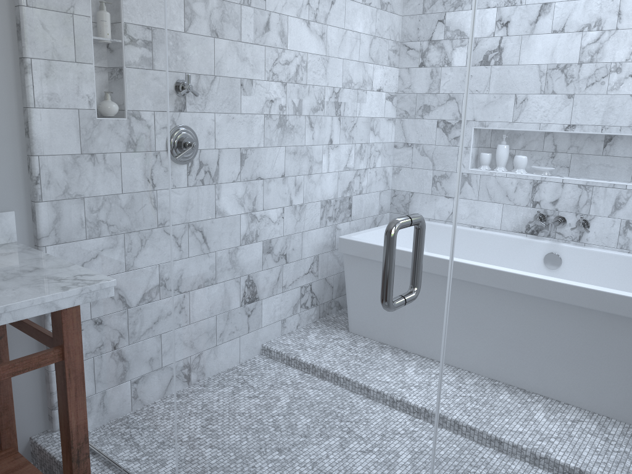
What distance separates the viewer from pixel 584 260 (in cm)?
438

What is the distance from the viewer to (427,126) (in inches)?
201

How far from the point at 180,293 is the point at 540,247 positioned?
2.88m

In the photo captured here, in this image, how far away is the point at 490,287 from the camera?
389 cm

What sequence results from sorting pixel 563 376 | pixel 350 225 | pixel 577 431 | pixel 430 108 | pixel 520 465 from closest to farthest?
1. pixel 520 465
2. pixel 577 431
3. pixel 563 376
4. pixel 350 225
5. pixel 430 108

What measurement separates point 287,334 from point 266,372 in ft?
1.40

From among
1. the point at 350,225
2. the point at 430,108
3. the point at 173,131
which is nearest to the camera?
the point at 173,131

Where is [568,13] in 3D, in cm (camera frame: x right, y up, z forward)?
(222, 197, 482)

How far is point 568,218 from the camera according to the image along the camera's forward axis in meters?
4.53

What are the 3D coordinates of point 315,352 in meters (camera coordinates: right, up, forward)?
(-0.01, -0.80, 3.82)

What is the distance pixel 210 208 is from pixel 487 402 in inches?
91.8

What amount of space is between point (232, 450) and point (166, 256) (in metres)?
1.45

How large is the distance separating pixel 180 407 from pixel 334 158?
2.36 meters

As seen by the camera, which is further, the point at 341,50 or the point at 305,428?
the point at 341,50

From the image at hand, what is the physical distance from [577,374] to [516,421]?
605mm

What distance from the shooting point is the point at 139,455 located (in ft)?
11.3

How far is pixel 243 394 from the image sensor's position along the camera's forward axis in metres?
3.52

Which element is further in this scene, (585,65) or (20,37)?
(585,65)

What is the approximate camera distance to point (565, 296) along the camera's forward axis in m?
3.75

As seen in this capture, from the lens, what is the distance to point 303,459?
117 inches

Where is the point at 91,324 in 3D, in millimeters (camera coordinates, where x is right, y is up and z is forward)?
(-1593, -620, 3887)

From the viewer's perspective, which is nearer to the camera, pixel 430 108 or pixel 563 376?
pixel 563 376

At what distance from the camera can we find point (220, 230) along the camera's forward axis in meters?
4.03
